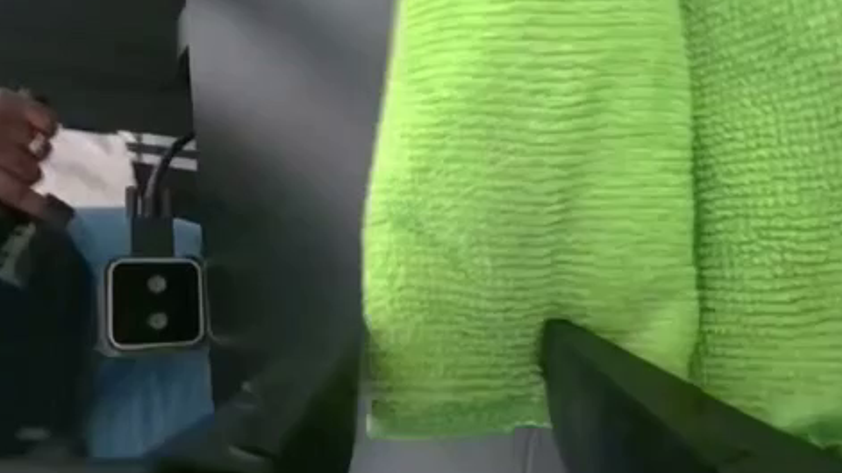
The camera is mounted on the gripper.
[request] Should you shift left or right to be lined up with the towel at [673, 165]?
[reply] right
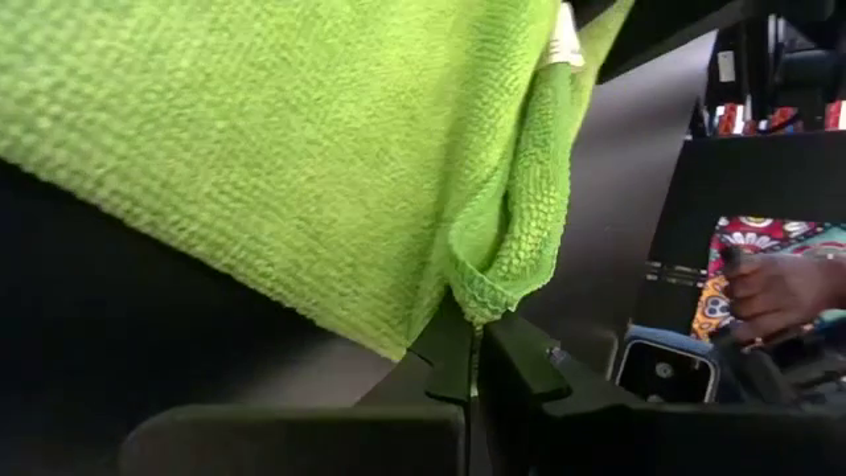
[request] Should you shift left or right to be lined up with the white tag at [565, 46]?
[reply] right
